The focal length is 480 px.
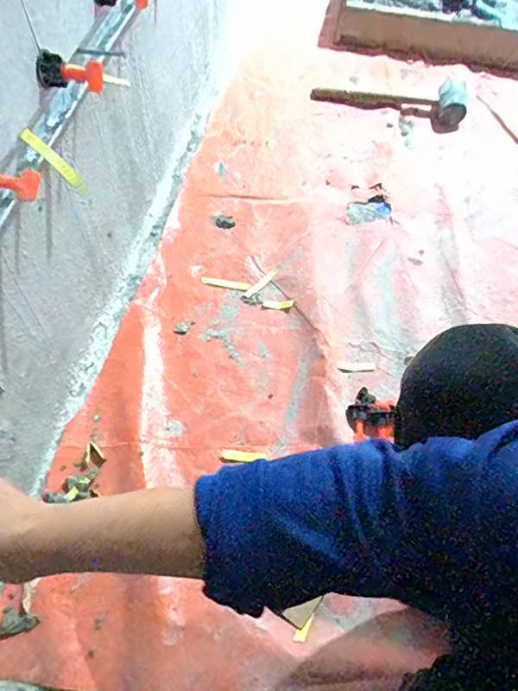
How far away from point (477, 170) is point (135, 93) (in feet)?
2.338

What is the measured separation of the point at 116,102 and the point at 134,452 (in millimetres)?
489

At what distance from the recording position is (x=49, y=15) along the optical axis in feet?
1.502

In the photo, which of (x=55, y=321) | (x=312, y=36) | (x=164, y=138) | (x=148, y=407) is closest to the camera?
(x=55, y=321)

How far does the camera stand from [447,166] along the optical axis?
1011 millimetres

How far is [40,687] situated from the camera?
547mm

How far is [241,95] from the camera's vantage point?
1.111m

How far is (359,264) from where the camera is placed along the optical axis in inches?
34.00

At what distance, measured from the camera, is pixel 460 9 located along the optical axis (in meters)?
1.196

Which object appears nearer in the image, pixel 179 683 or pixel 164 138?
pixel 179 683

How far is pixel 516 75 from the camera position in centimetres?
120.2

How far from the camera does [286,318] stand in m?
0.795

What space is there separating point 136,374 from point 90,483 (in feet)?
0.564

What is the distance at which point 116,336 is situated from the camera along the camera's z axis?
30.61 inches

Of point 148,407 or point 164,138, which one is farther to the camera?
point 164,138

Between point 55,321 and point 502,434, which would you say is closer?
point 502,434

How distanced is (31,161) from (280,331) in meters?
0.428

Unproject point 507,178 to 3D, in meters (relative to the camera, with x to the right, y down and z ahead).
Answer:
(0.516, -0.347, 1.002)

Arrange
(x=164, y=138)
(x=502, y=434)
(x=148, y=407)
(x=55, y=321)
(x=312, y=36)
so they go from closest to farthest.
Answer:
(x=502, y=434)
(x=55, y=321)
(x=148, y=407)
(x=164, y=138)
(x=312, y=36)

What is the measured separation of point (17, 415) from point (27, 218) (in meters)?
0.228

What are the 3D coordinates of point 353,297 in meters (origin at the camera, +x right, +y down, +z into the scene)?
(0.162, -0.082, 0.827)

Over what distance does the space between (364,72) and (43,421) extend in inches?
42.70

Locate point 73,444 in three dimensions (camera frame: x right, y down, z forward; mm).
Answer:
(-262, 140, 680)
